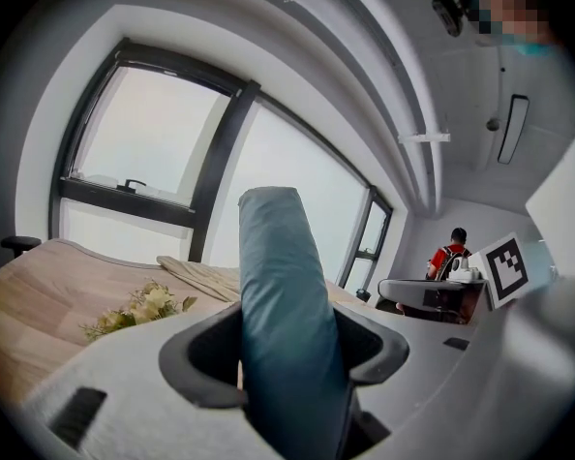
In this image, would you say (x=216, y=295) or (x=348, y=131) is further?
(x=348, y=131)

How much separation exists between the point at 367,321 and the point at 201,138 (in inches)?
38.96

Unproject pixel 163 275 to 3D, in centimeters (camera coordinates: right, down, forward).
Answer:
(-41.1, 15.0, 38.4)

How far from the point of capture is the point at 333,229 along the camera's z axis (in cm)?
151.5

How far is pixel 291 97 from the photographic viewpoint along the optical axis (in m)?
0.743

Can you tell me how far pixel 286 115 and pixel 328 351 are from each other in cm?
120.2

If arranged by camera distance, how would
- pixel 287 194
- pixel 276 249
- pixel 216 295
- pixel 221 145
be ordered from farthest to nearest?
pixel 221 145
pixel 216 295
pixel 287 194
pixel 276 249

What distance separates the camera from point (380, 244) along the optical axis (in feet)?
7.422

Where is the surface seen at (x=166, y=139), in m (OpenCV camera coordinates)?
(-0.658, -0.492, 0.581)

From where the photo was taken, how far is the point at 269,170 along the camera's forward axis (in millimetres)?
973

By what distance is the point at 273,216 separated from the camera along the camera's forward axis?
0.115 metres

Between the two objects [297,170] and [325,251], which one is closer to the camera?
[297,170]

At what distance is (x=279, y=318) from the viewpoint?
0.079 meters

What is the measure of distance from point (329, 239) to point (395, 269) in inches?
75.20

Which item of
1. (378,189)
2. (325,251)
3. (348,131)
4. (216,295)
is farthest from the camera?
(378,189)

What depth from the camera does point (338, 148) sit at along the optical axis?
119.1 centimetres

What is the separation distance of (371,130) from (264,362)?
1474 mm

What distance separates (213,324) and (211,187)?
0.786 meters

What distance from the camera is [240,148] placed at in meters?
0.825

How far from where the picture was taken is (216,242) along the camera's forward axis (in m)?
0.874

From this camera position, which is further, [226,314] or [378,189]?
[378,189]

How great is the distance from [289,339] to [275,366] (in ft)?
0.064

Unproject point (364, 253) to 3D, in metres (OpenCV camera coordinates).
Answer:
(1.110, 0.334, 1.958)
